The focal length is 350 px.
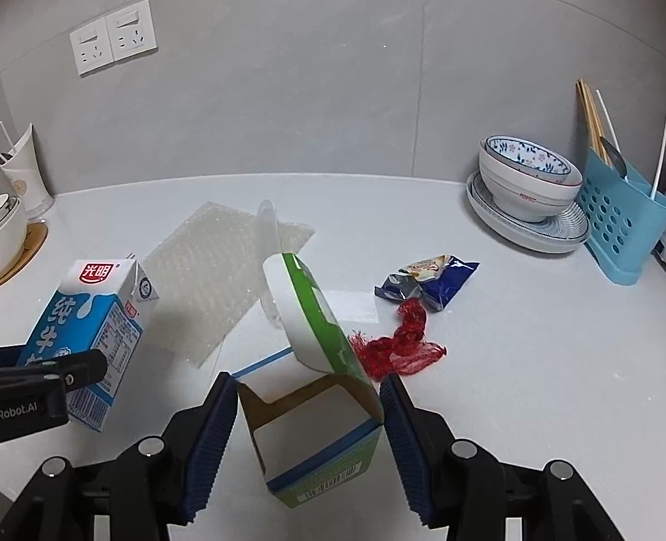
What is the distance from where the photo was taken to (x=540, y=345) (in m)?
0.291

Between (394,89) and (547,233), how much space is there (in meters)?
0.280

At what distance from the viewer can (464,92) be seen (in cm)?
41.9

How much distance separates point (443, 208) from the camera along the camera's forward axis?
461mm

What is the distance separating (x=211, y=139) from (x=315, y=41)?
0.225 metres

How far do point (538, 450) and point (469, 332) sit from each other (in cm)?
13.0

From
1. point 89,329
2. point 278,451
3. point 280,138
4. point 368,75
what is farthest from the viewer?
point 280,138

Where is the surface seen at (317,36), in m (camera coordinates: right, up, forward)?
(-0.016, 0.315, 0.387)

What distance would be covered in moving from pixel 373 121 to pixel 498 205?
21.1 cm

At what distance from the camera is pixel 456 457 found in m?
0.067

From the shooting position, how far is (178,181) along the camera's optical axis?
54.3cm

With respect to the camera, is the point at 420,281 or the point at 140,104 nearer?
the point at 420,281

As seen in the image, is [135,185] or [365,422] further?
[135,185]

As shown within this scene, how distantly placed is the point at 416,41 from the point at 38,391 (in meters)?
0.507

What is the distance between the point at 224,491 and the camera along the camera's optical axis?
0.200 meters

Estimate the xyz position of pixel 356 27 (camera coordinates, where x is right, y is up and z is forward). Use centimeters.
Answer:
(3.6, 32.2, 37.5)

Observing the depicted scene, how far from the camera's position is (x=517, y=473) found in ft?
0.215

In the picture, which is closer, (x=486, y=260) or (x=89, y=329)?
(x=89, y=329)

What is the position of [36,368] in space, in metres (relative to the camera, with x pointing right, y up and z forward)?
(-0.123, -0.038, 0.099)

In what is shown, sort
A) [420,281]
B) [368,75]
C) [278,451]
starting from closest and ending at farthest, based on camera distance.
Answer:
[278,451], [420,281], [368,75]

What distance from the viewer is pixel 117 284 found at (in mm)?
182

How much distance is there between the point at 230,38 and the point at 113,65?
20.7cm

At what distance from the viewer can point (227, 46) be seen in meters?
0.396
